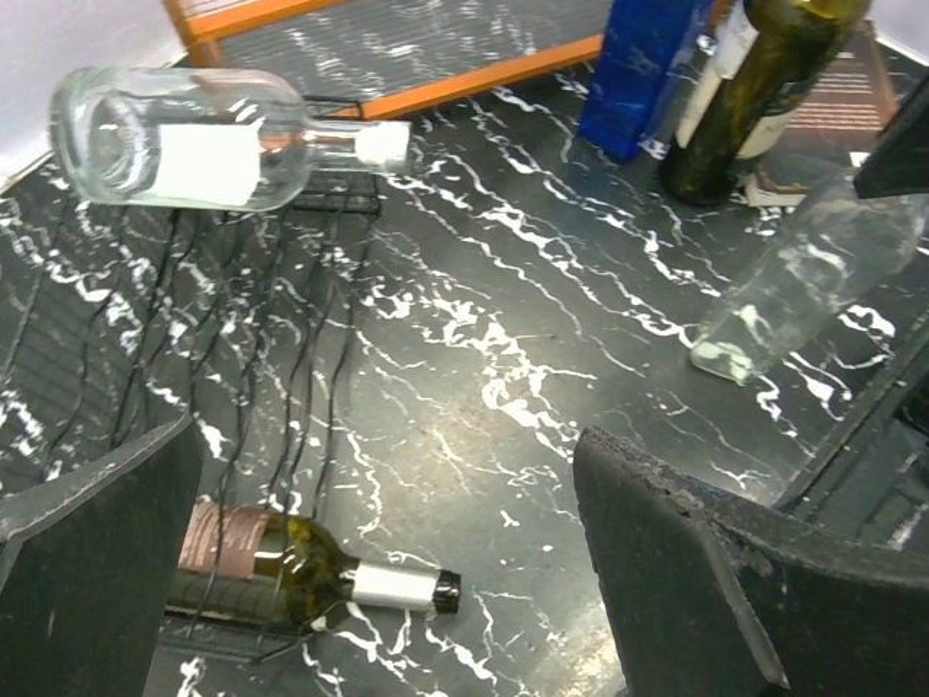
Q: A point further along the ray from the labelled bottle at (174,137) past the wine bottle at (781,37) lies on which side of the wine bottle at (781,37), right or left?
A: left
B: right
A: B
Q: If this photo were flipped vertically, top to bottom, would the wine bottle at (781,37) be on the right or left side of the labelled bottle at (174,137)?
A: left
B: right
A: B
